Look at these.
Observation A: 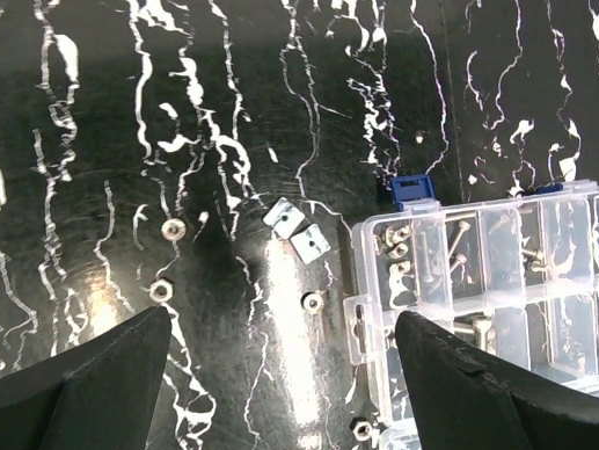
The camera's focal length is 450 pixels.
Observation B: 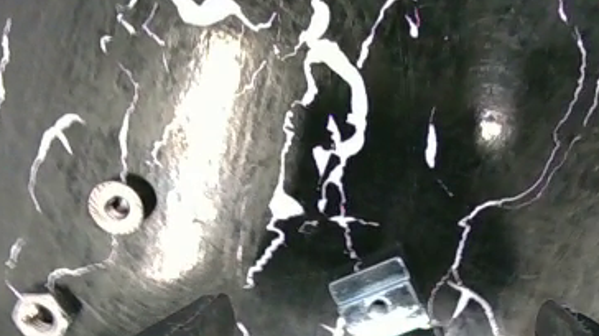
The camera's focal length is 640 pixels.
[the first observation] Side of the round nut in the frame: left.
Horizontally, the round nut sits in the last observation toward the left.
